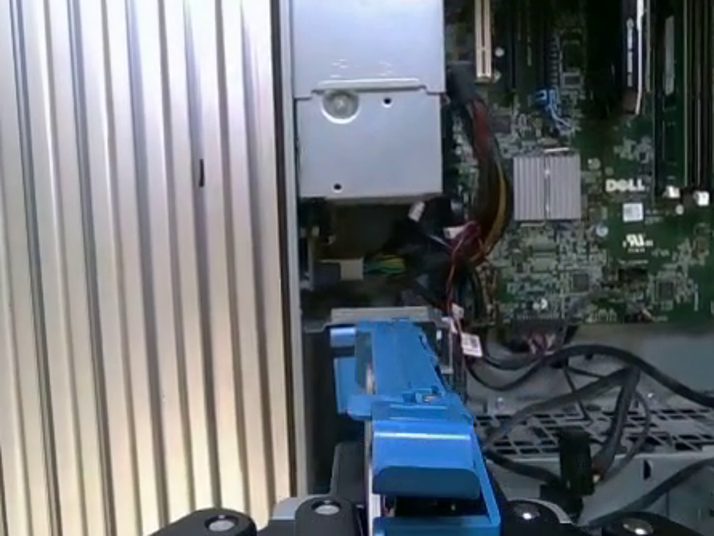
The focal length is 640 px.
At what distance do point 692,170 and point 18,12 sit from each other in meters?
0.493

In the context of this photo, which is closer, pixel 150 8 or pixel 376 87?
pixel 376 87

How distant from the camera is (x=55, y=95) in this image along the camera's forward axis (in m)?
0.470

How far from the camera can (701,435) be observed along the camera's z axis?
387 mm

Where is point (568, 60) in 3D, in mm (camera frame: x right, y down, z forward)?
(145, -142, 434)

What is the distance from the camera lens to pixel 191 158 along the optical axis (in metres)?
0.474

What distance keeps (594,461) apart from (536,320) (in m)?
0.111

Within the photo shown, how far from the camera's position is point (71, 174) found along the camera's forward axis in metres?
0.473

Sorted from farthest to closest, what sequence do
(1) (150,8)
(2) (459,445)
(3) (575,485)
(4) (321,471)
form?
1. (1) (150,8)
2. (3) (575,485)
3. (4) (321,471)
4. (2) (459,445)

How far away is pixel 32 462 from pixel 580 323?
0.419m

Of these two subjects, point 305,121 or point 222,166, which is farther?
point 222,166

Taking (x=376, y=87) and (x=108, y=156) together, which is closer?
(x=376, y=87)

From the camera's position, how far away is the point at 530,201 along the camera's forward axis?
0.434 metres

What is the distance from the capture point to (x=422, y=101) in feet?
0.943

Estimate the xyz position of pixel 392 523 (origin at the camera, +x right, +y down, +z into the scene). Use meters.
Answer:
(0.006, 0.045, 0.111)

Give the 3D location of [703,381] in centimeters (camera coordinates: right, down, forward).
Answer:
(25.3, 8.2, 45.9)

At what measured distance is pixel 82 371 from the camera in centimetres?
47.6

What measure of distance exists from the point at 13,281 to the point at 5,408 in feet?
0.318

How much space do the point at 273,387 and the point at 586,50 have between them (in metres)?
0.326

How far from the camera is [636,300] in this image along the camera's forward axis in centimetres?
44.5

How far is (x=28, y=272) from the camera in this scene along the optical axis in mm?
480

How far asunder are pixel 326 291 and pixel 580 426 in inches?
8.32

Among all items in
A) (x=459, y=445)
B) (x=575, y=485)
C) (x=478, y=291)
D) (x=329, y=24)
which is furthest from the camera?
(x=478, y=291)
